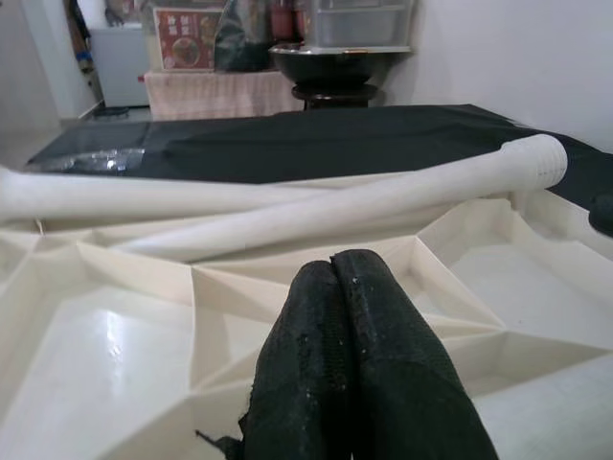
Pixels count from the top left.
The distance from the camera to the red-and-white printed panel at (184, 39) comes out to 50.3 in.
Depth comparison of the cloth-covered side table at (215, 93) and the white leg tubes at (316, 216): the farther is the cloth-covered side table.
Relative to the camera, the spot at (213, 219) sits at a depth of 11.8 in.
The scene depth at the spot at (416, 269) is 11.4 in.
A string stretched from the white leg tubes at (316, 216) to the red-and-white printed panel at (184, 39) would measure 48.3 in.
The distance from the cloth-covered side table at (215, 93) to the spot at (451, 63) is 31.4 in.
